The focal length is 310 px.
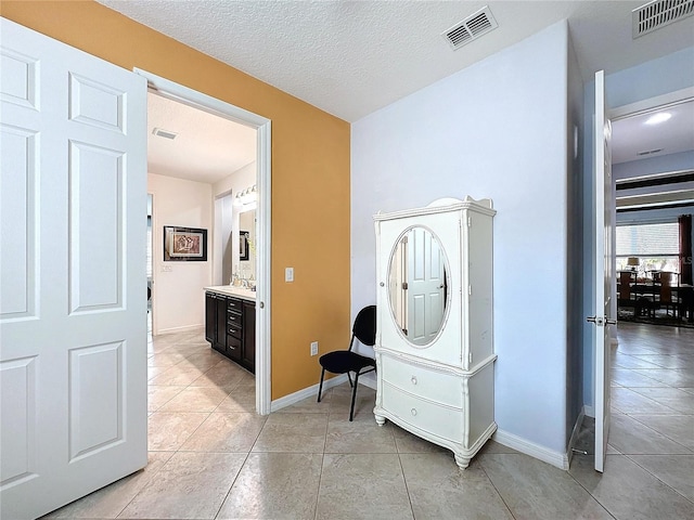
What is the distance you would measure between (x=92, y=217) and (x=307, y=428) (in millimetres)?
1866

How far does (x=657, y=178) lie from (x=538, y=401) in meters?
4.72

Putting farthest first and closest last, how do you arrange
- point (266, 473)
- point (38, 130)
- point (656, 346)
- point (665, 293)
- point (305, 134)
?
1. point (665, 293)
2. point (656, 346)
3. point (305, 134)
4. point (266, 473)
5. point (38, 130)

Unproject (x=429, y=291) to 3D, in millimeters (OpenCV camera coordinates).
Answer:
(547, 211, 2014)

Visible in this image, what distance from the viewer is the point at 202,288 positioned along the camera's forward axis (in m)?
5.42

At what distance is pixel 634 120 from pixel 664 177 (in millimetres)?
2048

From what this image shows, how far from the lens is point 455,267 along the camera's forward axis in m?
1.83

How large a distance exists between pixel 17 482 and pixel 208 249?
445 cm

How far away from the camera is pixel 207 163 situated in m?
4.37

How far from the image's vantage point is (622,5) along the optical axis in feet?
5.54

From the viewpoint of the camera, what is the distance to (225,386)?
295 centimetres

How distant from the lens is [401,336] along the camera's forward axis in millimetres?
2100

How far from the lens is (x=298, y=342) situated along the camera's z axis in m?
2.64

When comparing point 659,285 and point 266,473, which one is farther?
point 659,285

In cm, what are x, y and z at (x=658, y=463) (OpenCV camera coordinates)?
(184, 120, 181)

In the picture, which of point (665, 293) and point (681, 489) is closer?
point (681, 489)

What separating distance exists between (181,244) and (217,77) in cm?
373

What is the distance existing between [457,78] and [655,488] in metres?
2.76

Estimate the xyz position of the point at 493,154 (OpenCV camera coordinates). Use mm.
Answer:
(1001, -720, 2082)

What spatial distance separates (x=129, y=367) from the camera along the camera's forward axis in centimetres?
165

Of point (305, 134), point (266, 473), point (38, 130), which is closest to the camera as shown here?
point (38, 130)

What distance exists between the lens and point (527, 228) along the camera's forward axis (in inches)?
75.9

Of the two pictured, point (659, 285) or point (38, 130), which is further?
point (659, 285)
